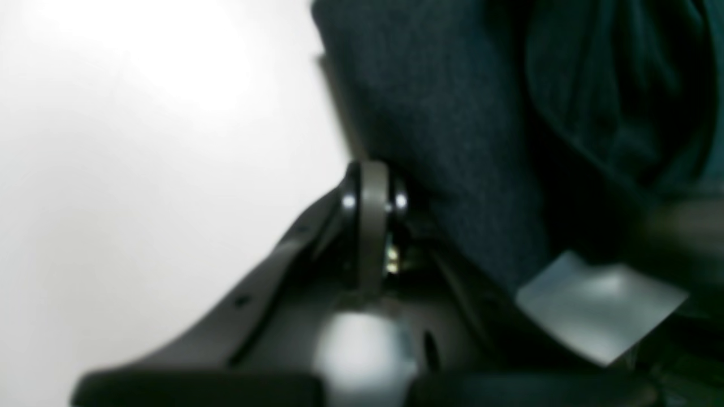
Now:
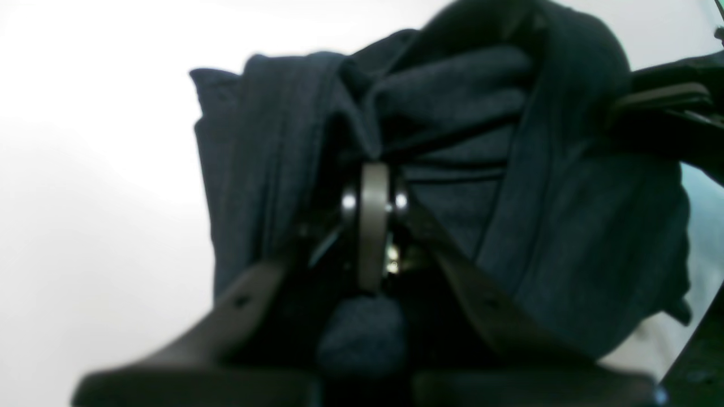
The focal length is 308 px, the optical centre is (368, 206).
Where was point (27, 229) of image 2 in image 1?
out of view
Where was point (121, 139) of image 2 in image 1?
out of view
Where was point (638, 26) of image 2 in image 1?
out of view
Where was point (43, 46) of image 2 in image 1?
out of view
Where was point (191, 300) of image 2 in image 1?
[47, 67]
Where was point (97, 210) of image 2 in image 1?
out of view
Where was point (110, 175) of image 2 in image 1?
out of view
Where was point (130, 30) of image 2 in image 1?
out of view
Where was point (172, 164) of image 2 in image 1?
out of view
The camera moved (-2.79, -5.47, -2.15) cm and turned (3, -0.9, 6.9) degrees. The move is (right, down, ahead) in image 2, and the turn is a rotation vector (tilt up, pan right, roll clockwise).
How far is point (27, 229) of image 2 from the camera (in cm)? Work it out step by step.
Match in image 1: out of view, so can't triangulate
Depth ≈ 9.0 cm
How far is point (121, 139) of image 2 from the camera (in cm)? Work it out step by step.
Match in image 1: out of view, so can't triangulate
Depth ≈ 10.0 cm
